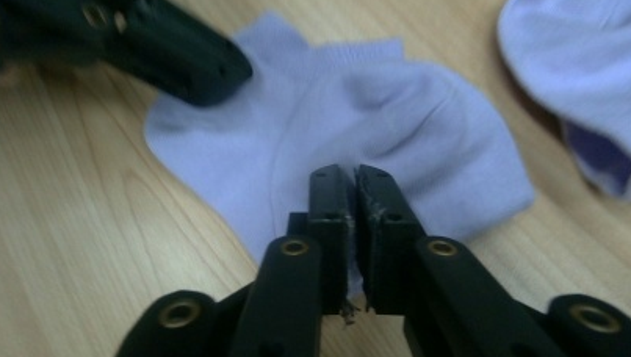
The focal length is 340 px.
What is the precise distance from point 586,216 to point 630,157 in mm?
27

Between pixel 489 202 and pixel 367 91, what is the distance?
0.152 feet

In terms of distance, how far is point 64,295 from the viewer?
0.113 meters

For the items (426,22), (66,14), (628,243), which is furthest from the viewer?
(426,22)

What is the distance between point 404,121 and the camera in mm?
95

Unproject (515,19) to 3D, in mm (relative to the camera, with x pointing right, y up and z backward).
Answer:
(79, 62, -133)

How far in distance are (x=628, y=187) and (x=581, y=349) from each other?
0.263 feet

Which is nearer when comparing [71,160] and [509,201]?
[509,201]

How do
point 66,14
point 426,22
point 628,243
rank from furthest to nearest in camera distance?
point 426,22, point 628,243, point 66,14

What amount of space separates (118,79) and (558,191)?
0.175 m

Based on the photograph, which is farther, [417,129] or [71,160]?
[71,160]

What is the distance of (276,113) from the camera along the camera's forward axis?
0.127 metres

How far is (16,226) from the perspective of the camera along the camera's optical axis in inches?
4.73

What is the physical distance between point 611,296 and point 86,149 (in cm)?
19.1

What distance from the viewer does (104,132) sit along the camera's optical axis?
5.16 inches

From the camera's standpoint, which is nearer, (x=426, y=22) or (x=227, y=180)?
(x=227, y=180)

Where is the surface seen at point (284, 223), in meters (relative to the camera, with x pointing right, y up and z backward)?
(-0.010, -0.014, -0.108)

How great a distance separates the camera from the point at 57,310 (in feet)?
0.364

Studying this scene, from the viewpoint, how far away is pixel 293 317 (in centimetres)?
5.3

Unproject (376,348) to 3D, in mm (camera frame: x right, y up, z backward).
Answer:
(19, -53, -106)

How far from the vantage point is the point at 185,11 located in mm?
106

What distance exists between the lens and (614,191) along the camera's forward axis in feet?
0.356

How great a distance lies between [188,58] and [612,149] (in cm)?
13.6
